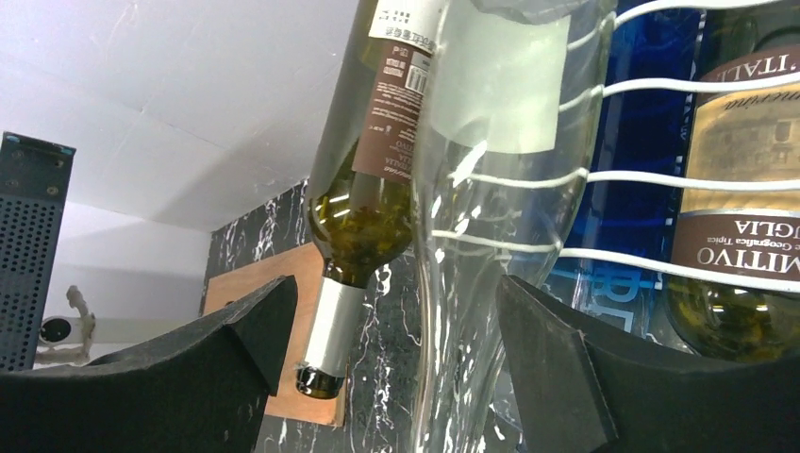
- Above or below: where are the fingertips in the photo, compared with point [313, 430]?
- In the photo, the fingertips are above point [313, 430].
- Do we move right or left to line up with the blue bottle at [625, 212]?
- Easy: right.
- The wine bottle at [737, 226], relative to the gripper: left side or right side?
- right
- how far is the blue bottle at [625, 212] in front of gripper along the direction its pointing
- Around 0.101 meters to go.
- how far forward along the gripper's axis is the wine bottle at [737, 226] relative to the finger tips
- Around 0.028 meters to go.
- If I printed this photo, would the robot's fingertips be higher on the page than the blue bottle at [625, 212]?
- No.
